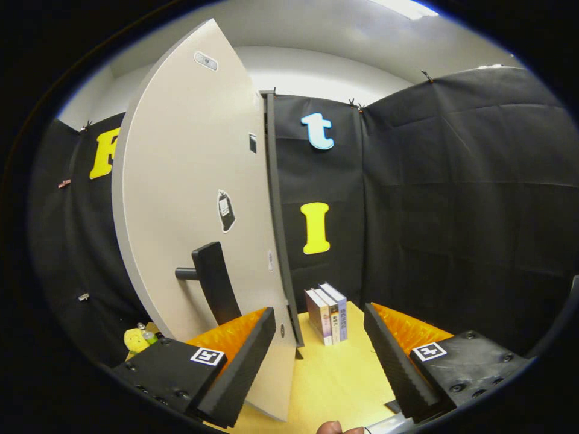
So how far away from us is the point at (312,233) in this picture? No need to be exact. 1031mm
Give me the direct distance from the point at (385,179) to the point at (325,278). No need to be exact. 726mm
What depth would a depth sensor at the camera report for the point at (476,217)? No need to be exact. 525mm
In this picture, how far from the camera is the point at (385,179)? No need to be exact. 975mm
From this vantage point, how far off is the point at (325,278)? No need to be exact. 1080mm
